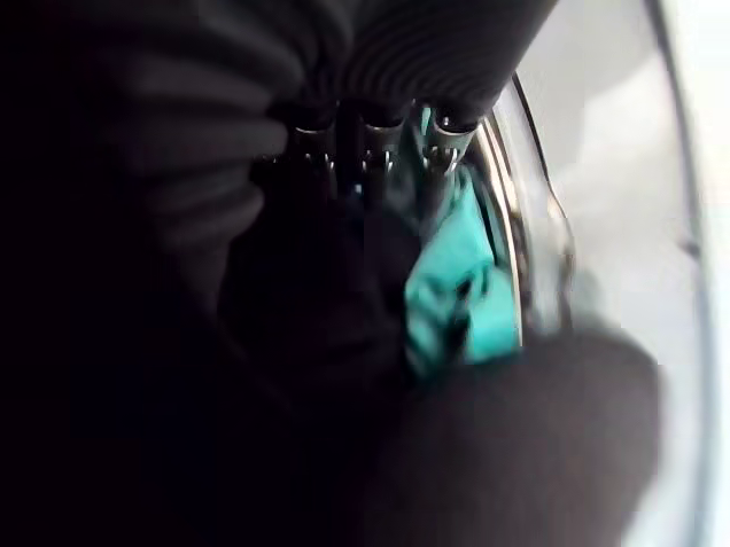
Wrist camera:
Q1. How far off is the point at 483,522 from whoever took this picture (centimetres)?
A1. 9 centimetres

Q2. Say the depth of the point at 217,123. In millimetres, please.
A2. 64 millimetres

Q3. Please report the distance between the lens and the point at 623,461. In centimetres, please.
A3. 11 centimetres

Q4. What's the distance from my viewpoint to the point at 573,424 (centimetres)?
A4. 11 centimetres

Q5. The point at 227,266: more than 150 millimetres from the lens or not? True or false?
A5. false

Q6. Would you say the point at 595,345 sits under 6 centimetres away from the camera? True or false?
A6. false

